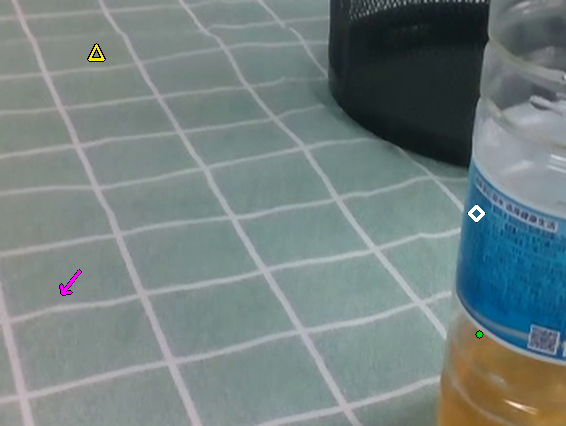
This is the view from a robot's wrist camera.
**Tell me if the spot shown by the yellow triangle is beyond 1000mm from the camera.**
No.

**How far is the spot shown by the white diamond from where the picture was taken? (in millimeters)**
About 247mm.

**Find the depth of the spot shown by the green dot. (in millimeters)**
About 259mm.

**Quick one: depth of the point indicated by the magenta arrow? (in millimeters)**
About 367mm.

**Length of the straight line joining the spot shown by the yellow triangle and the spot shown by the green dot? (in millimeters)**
About 352mm.

